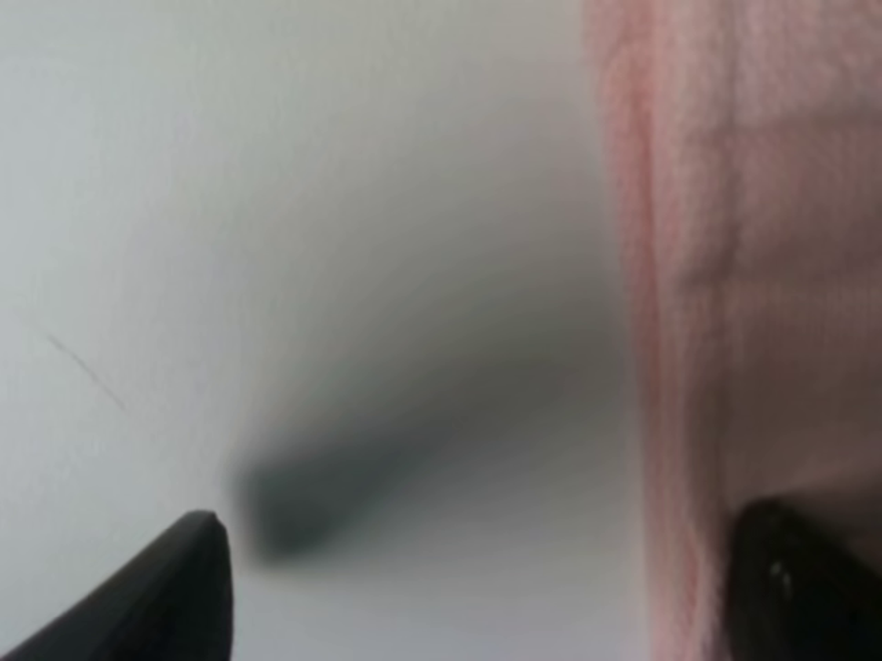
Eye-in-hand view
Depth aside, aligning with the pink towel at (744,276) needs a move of 3 cm right and 4 cm up.
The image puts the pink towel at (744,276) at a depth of 10 cm.
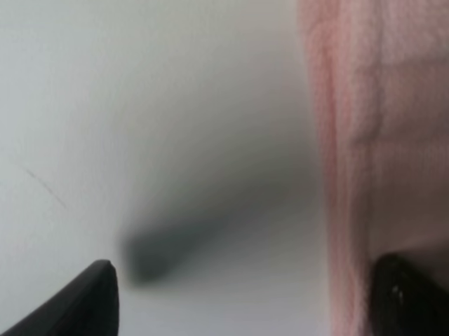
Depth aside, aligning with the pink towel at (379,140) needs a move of 3 cm right and 4 cm up.
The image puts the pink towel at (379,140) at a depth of 10 cm.
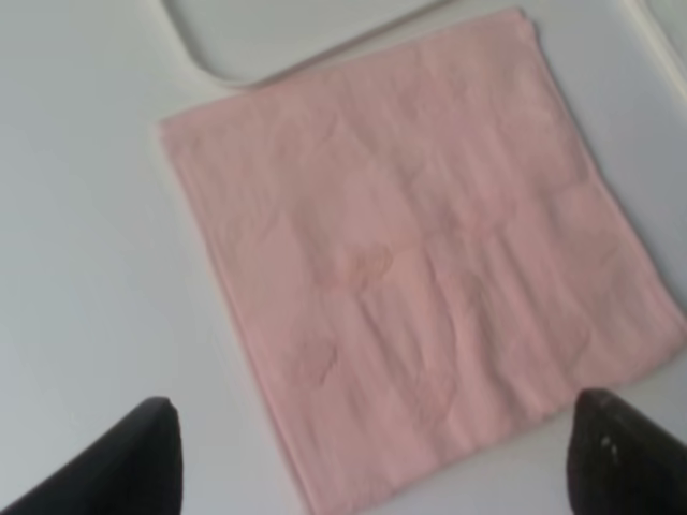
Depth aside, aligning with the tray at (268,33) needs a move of 5 cm left and 5 cm up.
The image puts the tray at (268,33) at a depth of 41 cm.
